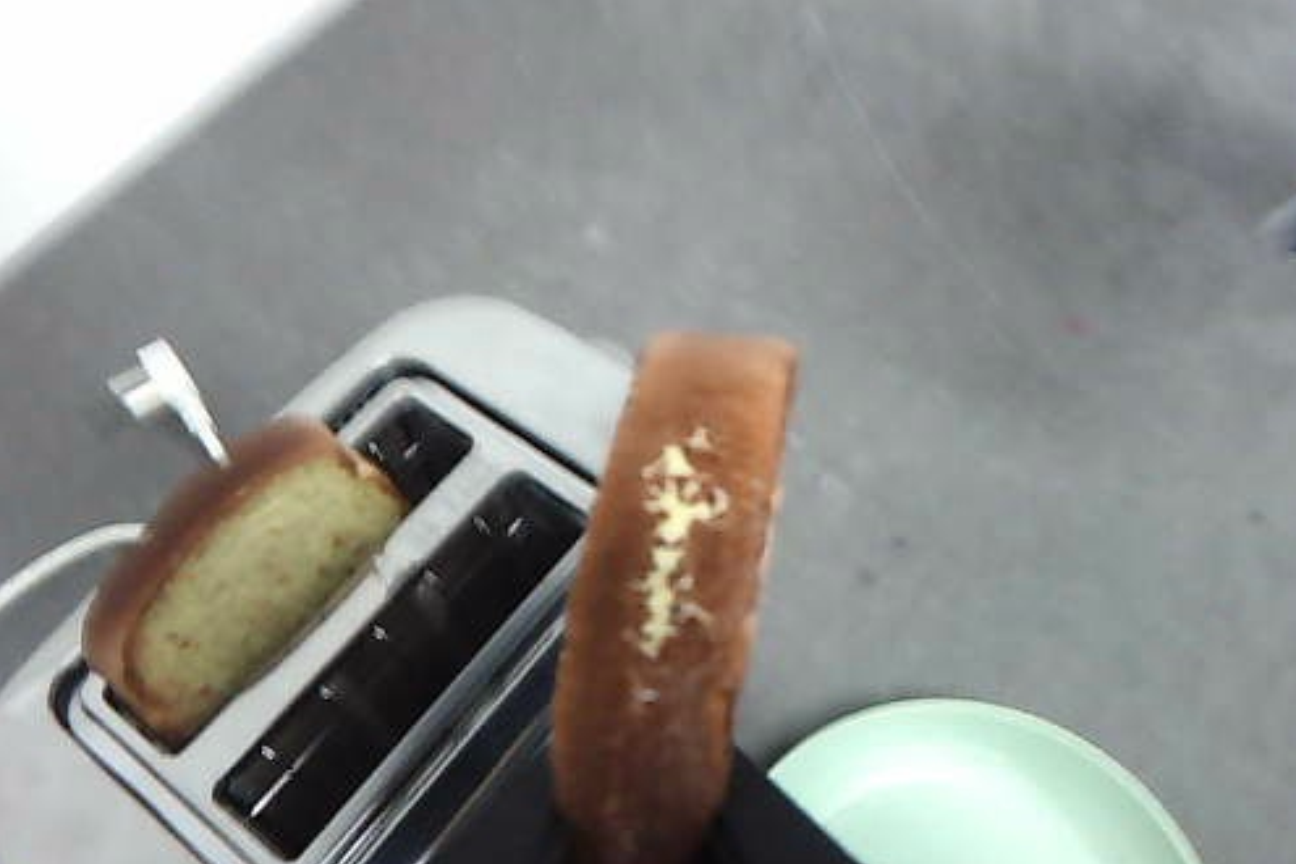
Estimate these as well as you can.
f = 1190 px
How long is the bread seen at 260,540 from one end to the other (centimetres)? 10.1 cm
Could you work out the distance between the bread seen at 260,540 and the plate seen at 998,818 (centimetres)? 32.3 cm
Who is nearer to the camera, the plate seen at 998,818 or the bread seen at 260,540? The bread
